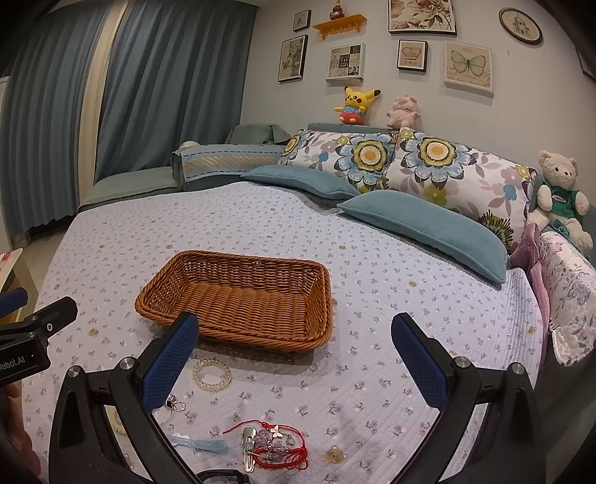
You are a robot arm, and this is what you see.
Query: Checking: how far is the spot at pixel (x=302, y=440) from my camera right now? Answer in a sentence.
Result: I'd say 7.0 inches.
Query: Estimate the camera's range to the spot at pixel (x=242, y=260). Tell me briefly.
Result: Maybe 16.4 inches.
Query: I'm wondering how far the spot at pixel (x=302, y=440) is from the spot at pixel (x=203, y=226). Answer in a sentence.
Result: I'd say 25.3 inches.
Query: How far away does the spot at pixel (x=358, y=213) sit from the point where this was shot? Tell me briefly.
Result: Depth: 31.1 inches.
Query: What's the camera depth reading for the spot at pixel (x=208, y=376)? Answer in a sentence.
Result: I'd estimate 9.8 inches.
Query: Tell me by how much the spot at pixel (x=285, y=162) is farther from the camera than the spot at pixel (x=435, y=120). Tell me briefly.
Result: About 15.2 inches.
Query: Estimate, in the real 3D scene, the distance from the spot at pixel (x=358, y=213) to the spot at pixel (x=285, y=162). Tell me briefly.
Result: Roughly 27.3 inches in a straight line.
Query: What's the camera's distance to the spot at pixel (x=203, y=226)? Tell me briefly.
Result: Depth: 26.7 inches.
